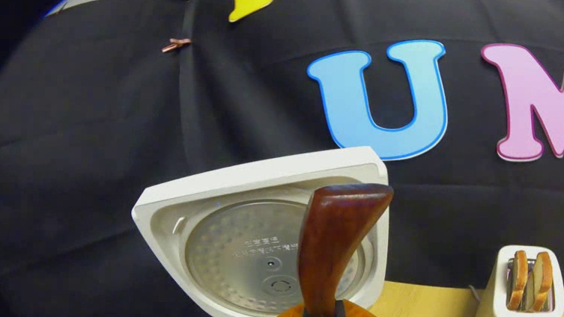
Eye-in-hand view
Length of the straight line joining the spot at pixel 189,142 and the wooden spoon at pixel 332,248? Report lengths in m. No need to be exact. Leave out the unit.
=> 0.79
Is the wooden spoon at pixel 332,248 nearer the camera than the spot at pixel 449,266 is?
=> Yep.
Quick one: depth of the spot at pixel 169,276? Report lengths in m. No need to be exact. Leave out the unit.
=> 0.74
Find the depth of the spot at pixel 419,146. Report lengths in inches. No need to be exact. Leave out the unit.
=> 18
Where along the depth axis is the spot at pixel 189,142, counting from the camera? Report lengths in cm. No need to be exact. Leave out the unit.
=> 78
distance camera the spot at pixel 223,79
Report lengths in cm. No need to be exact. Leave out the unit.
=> 70
